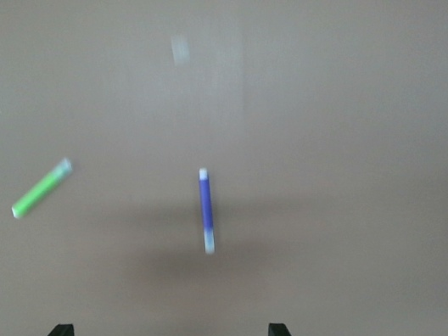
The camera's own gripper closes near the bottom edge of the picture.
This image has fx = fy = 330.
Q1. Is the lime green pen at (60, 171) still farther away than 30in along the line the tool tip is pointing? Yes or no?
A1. no

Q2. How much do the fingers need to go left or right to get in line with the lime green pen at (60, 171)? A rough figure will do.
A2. 21cm to the left or so.

